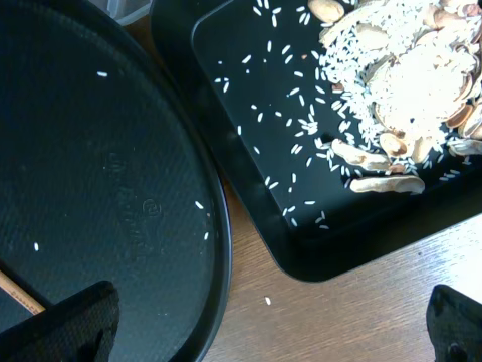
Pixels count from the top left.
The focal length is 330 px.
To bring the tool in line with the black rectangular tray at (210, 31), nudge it left.
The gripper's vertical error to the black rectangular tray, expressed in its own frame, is 0.071 metres up.
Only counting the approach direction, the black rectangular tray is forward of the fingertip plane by 0.154 metres.
